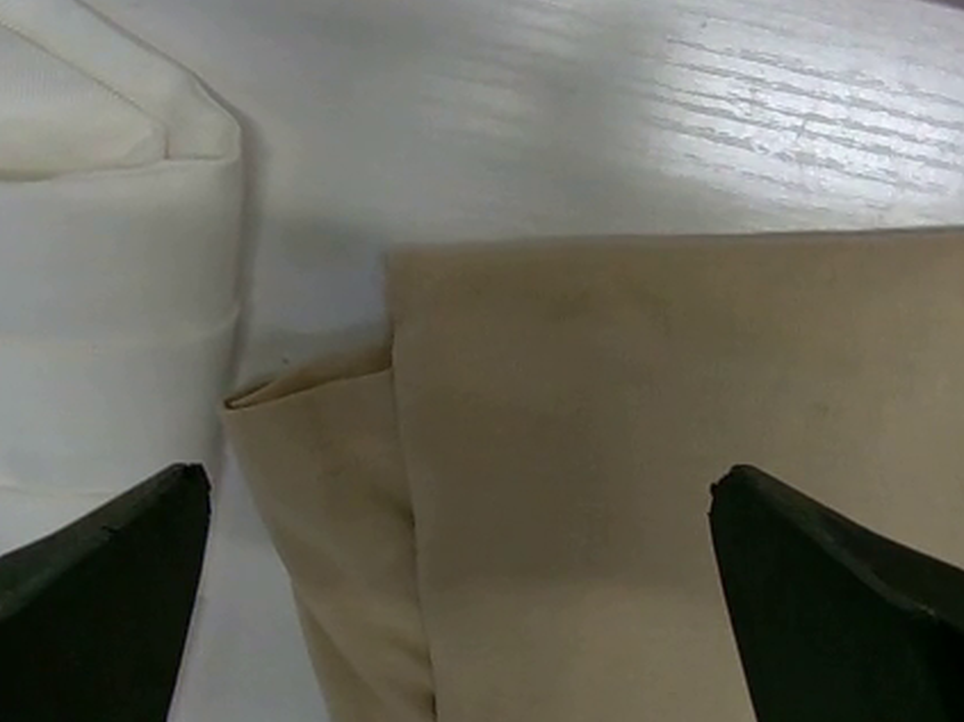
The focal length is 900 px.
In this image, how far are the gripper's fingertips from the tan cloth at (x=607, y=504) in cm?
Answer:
My estimate: 7.2 cm.
